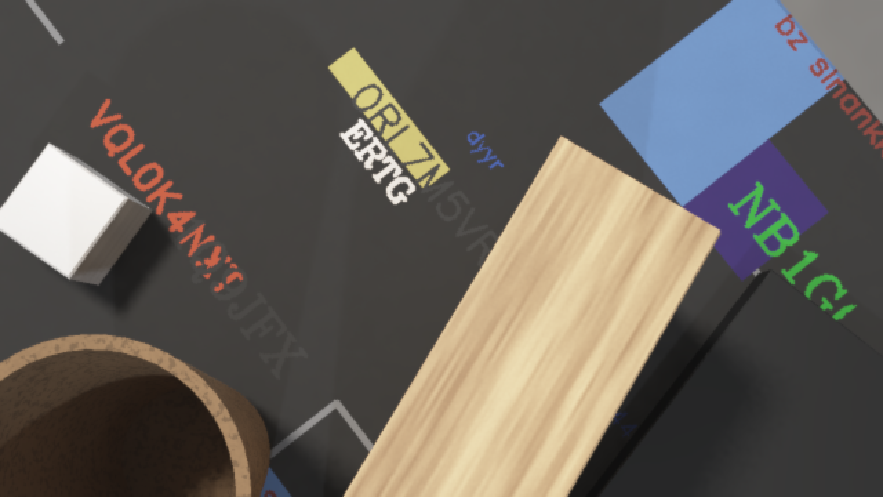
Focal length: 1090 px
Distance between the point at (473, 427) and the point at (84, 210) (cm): 14.5
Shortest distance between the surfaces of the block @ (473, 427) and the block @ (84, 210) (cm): 9.6
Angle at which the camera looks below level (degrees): 84
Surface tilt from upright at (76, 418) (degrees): 7
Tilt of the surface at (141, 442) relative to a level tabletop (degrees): 0
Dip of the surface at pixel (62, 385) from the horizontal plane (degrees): 83
